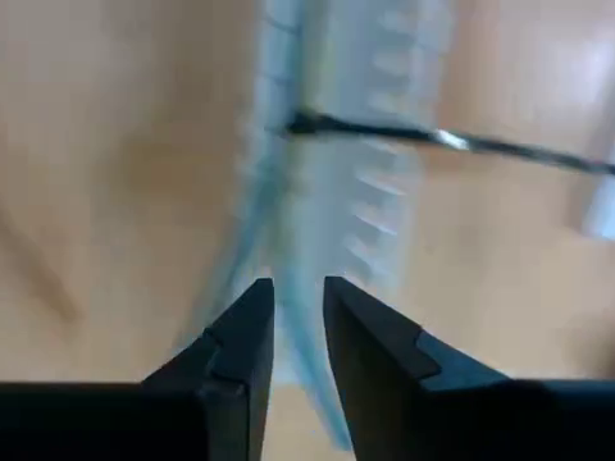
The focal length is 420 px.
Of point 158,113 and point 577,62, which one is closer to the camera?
point 158,113

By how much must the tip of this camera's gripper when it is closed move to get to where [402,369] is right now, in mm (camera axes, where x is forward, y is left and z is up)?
(-46, -13, -2)

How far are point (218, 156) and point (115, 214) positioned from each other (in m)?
0.05

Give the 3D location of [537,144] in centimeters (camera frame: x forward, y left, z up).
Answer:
(19.9, -10.5, 4.0)

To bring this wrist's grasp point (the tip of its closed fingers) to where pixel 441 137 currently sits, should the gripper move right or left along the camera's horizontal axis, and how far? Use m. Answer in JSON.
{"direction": "right", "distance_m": 0.057}

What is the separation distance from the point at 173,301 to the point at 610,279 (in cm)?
23.0

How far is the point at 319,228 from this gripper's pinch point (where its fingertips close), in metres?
0.08

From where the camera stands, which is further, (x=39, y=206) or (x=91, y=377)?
(x=91, y=377)

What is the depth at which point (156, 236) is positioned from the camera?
0.17 metres

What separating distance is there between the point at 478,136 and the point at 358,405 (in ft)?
0.49

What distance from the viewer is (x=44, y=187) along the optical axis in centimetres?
15.4

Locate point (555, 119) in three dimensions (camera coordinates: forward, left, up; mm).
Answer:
(197, -112, 50)

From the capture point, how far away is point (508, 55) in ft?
0.60

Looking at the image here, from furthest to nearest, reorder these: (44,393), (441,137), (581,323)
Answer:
1. (581,323)
2. (441,137)
3. (44,393)

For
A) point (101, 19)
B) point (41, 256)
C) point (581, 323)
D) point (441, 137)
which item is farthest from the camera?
point (581, 323)

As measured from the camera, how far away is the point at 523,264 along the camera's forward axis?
0.723ft

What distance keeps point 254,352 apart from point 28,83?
14.0cm

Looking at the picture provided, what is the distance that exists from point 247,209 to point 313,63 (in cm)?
6.4

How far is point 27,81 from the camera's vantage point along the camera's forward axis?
14.1 centimetres

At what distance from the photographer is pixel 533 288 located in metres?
0.23

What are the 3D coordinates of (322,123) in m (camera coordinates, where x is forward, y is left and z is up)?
(0.172, -0.006, 0.044)

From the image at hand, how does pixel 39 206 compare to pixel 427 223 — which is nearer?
pixel 39 206

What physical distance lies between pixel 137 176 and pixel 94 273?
0.05 m

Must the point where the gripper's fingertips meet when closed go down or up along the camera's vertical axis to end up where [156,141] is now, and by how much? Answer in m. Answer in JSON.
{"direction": "up", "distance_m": 0.054}

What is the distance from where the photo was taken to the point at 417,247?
0.20 metres

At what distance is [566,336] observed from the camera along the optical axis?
244mm

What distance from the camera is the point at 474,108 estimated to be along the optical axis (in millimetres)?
186
